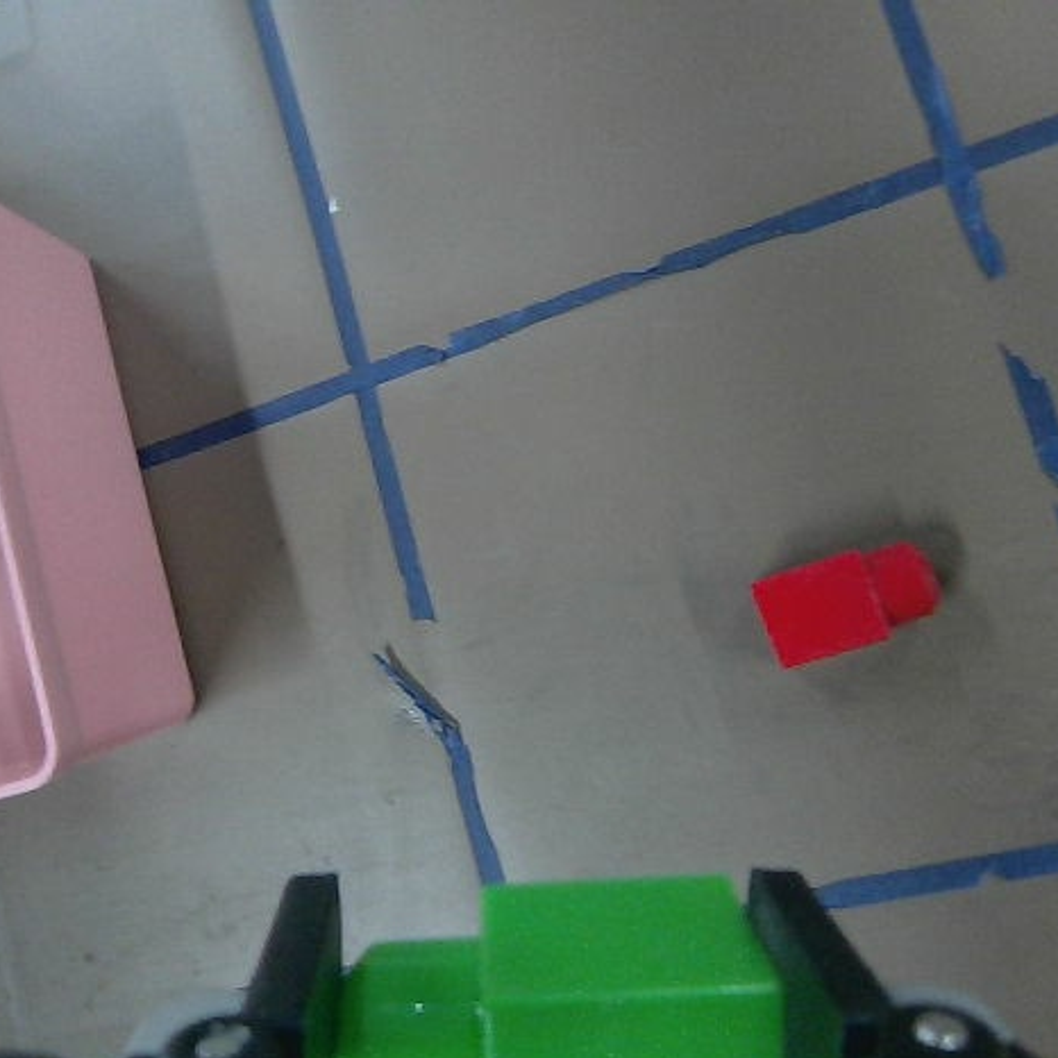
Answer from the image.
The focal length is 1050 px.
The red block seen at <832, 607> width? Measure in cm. 3.0
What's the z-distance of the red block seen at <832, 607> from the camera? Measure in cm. 34.7
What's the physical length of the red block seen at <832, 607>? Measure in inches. 2.2
